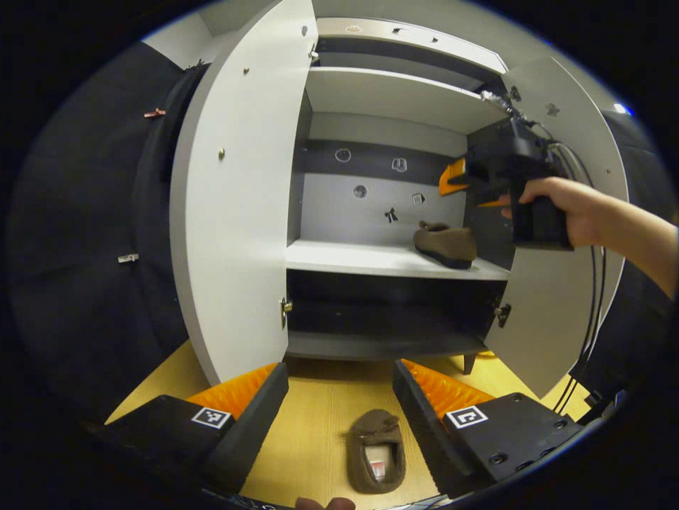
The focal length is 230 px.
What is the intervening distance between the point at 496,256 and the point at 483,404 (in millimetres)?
508

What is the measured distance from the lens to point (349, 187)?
0.614 m

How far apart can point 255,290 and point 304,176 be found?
0.466 metres

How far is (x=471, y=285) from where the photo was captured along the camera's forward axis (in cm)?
53.8

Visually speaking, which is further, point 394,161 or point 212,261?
point 394,161

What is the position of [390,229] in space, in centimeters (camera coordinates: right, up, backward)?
(14.8, 8.4, -64.8)

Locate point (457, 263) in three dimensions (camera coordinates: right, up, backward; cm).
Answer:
(22.6, -1.9, -39.2)

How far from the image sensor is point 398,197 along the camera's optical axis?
623 mm

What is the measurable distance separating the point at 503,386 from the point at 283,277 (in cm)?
62.7

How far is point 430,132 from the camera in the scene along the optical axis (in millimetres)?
566

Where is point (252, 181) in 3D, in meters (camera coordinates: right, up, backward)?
(-0.087, 0.083, -0.204)

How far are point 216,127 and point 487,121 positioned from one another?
2.153 ft

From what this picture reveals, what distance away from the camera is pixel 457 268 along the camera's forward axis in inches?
15.53

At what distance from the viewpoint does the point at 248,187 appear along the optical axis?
0.197m

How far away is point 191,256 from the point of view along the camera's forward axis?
0.393ft

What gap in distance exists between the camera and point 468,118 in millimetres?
439

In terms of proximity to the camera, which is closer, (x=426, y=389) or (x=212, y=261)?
(x=426, y=389)

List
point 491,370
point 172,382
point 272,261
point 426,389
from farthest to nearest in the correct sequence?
1. point 491,370
2. point 172,382
3. point 272,261
4. point 426,389

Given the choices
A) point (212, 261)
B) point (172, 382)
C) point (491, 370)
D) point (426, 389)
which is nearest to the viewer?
point (426, 389)

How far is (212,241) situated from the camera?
14.6 cm

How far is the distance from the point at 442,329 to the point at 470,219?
37.0 cm

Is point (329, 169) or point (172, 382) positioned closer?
point (172, 382)

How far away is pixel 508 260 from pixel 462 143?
45.7 centimetres
